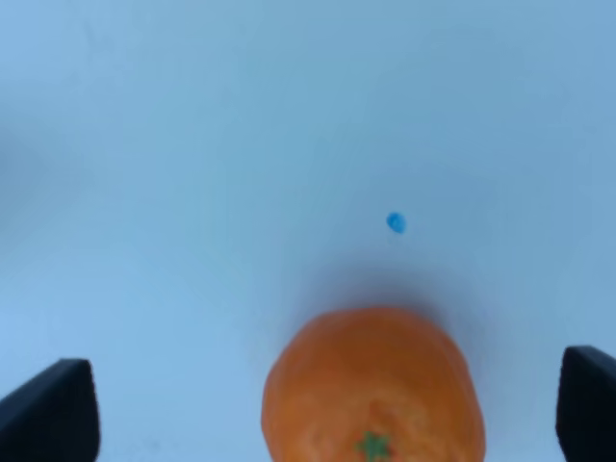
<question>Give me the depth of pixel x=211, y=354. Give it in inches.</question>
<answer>9 in</answer>
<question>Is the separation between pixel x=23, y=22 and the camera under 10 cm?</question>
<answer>no</answer>
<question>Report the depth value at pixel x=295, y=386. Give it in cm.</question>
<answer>17 cm</answer>
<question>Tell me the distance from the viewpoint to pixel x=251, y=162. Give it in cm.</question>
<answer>21 cm</answer>
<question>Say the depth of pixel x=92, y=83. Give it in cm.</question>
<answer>22 cm</answer>
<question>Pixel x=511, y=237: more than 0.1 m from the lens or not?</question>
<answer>yes</answer>
